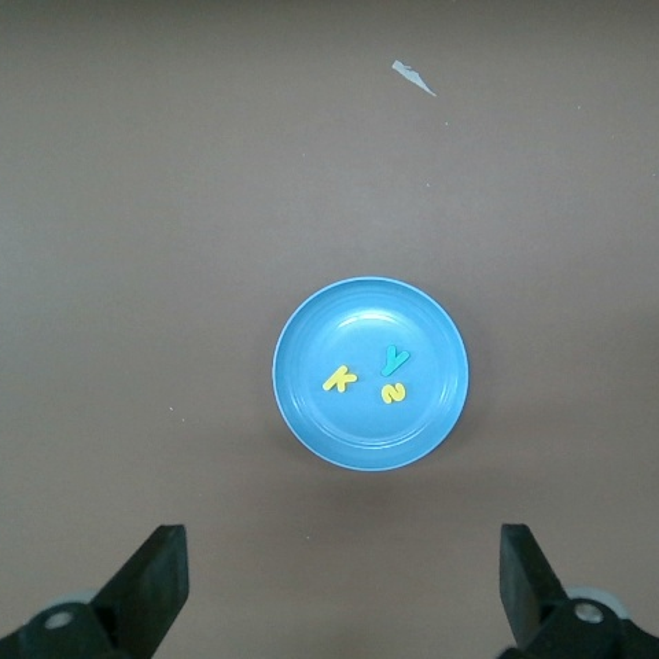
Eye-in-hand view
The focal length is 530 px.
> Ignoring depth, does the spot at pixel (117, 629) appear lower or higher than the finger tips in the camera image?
In the camera image, the spot at pixel (117, 629) appears lower than the finger tips.
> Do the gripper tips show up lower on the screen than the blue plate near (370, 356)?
Yes.
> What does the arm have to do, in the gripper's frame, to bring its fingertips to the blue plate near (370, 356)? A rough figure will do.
Estimate: 0mm right, 7mm up and 390mm forward.
